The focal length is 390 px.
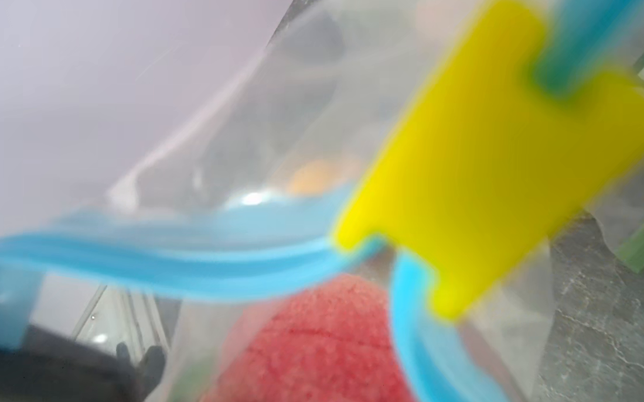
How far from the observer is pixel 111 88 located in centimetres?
51.0

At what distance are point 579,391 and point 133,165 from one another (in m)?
0.560

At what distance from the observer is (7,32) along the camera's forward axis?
1.434 feet

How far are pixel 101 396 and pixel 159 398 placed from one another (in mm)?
39

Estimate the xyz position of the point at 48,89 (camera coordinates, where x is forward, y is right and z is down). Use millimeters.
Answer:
(479, -330, -126)

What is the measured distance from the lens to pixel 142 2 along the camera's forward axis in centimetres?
48.5

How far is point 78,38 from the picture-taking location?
0.471m

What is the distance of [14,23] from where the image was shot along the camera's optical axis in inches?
17.17

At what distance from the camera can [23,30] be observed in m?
0.443

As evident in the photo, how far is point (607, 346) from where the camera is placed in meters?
0.203

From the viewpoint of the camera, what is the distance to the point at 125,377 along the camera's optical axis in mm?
61

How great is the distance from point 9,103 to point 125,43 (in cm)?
14.8

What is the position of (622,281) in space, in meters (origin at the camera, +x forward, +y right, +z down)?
(0.206, 0.159, 0.040)

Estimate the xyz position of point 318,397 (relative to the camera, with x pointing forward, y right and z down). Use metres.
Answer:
(0.074, -0.001, 0.034)

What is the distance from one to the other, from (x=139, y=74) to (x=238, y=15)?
0.150 m

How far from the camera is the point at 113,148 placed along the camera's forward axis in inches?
21.41
